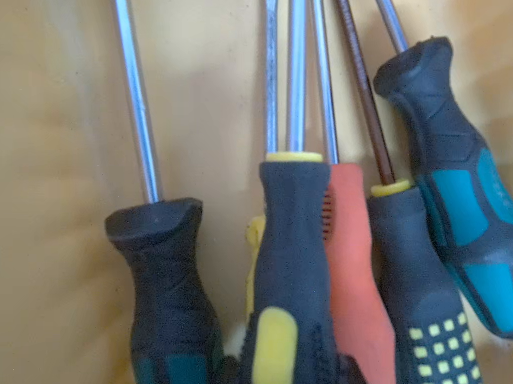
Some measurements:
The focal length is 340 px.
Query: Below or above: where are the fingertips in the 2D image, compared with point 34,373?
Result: Above
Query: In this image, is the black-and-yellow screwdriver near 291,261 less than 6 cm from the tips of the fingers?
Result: Yes
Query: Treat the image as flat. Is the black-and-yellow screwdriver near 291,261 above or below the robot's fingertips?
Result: Above
